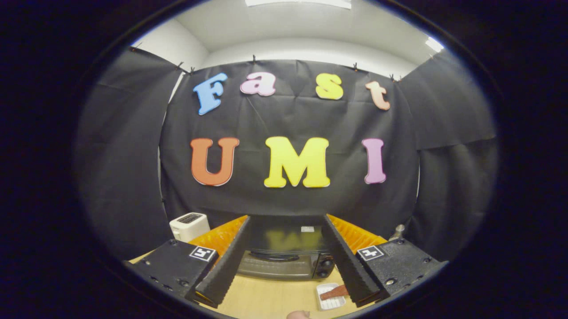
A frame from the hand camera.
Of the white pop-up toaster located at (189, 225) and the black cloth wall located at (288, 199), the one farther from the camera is the black cloth wall.
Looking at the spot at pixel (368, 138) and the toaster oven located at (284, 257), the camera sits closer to the toaster oven located at (284, 257).
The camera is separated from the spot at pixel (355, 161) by 712 millimetres.
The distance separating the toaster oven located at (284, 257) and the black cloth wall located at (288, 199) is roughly 397 millimetres.
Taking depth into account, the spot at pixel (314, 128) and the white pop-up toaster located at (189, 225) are 837 millimetres apart.
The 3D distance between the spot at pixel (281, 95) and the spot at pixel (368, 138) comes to 589 millimetres.
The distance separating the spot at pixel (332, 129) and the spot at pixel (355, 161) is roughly 244 millimetres.
